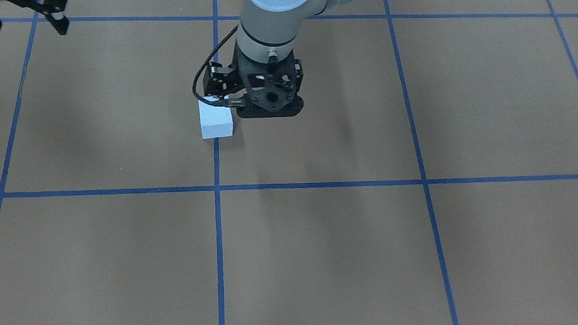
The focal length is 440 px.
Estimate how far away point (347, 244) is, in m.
0.81
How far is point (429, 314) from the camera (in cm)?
75.3
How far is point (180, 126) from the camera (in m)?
0.88
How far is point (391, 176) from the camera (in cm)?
86.1
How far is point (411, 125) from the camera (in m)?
0.91
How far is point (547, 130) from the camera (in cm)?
92.0
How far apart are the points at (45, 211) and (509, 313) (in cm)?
83.9
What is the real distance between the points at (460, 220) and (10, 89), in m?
0.92
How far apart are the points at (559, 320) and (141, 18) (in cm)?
99.8
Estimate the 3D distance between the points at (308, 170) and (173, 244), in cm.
29.0
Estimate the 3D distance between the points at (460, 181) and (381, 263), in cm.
23.7
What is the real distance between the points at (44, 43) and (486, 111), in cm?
94.9
